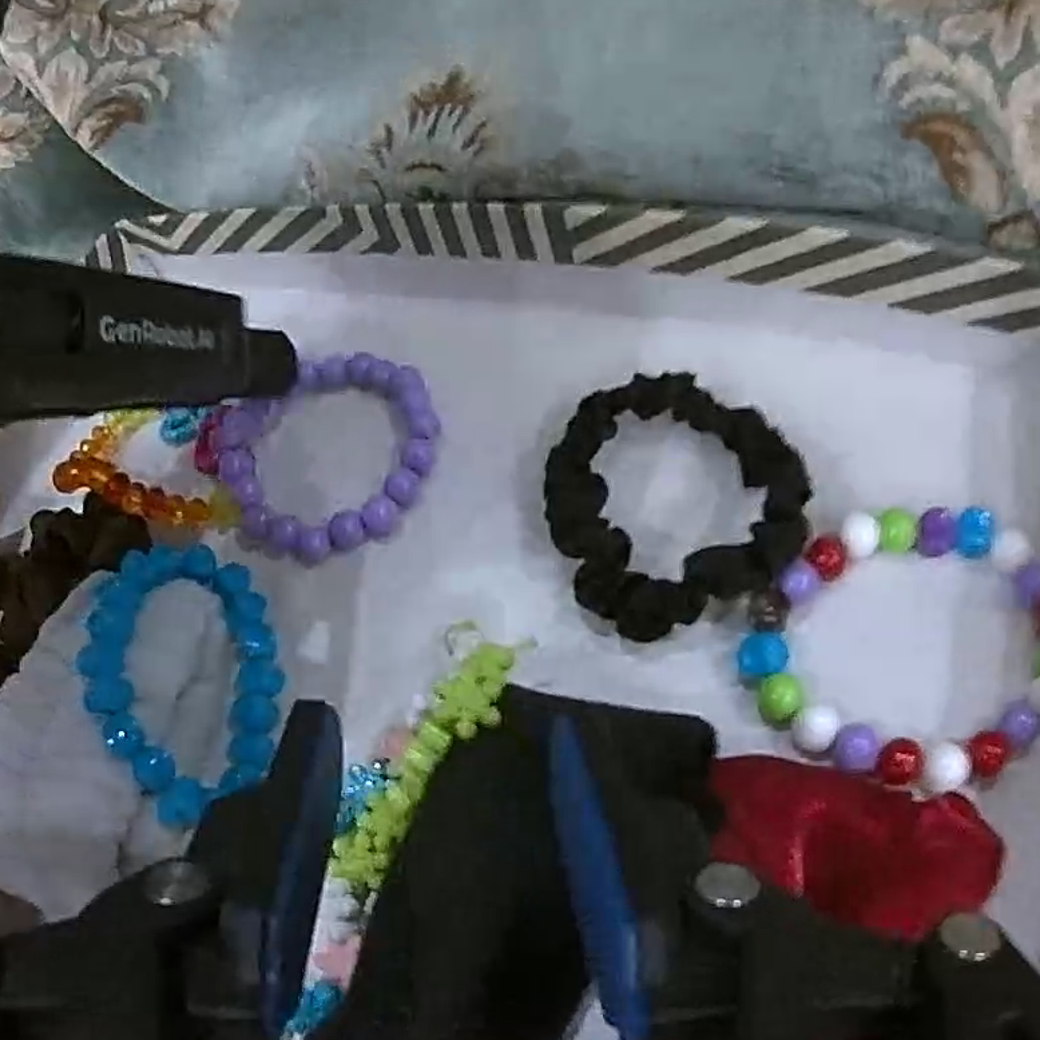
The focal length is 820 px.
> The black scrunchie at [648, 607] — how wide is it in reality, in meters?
About 0.055 m.
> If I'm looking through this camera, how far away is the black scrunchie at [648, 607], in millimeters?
I'd estimate 161 mm.
